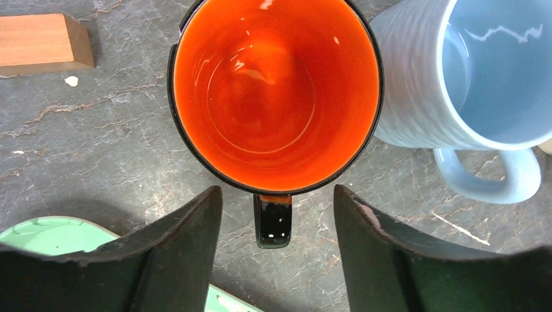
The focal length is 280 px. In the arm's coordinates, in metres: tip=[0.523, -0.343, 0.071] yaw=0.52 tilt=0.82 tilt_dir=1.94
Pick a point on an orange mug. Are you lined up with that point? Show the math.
Orange mug: pixel (276, 91)
Where the gripper would land if lowered straight down: (276, 192)
Error right in the picture ≈ 0.006 m
Error up in the picture ≈ 0.059 m
Picture right, in the arm's axes = (cos(yaw), sin(yaw)) = (cos(0.52), sin(0.52)) = (0.868, 0.497)
Picture up, in the arm's axes = (-sin(yaw), cos(yaw)) = (-0.497, 0.868)
Move = error right × picture right + error up × picture up = 0.006 × (0.868, 0.497) + 0.059 × (-0.497, 0.868) = (-0.024, 0.054) m
Goal = tip + move = (0.523, -0.343) + (-0.024, 0.054) = (0.499, -0.289) m
Distance to move = √((-0.024)² + 0.054²) = 0.059 m
Lined up (within 0.02 m)? 0.059 ≥ 0.02, so no
